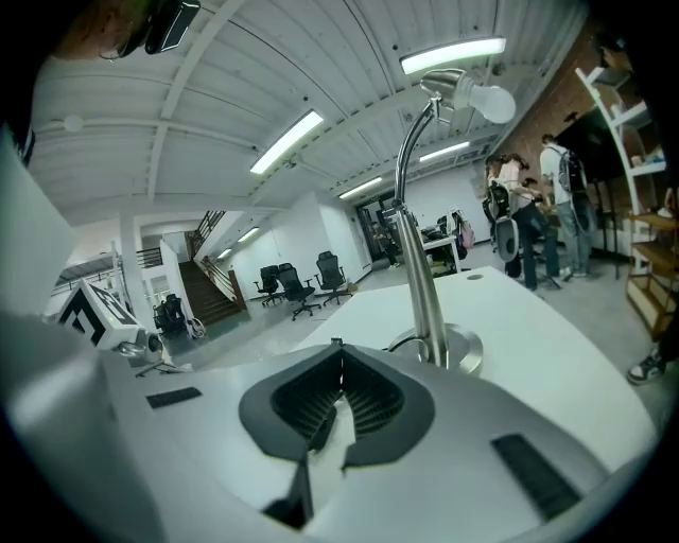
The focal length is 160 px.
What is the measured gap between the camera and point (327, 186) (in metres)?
3.871

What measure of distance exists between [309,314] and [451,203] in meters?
4.744

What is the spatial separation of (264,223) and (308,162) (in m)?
2.550

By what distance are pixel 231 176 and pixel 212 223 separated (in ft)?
8.716

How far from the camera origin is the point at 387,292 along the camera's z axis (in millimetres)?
641

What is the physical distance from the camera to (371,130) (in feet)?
7.198

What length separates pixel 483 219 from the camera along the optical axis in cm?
351.5

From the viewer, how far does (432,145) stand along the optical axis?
2.764m

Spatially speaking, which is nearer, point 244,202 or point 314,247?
point 244,202

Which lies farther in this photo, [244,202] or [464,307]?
[244,202]

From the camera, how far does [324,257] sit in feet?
11.763

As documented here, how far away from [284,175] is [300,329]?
276.1 cm

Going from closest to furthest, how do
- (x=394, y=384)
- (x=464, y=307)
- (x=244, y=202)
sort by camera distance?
(x=394, y=384) → (x=464, y=307) → (x=244, y=202)

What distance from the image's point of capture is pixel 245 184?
2.583 meters

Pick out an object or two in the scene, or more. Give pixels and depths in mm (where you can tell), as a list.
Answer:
- curved chrome pole (419, 269): 190 mm
- bare white bulb (491, 102)

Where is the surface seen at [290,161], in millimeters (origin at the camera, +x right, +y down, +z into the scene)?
(-793, -1647, 2120)

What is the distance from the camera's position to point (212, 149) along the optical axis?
146.1cm

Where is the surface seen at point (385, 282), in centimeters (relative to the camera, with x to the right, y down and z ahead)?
(101.6, 31.9, 362.7)
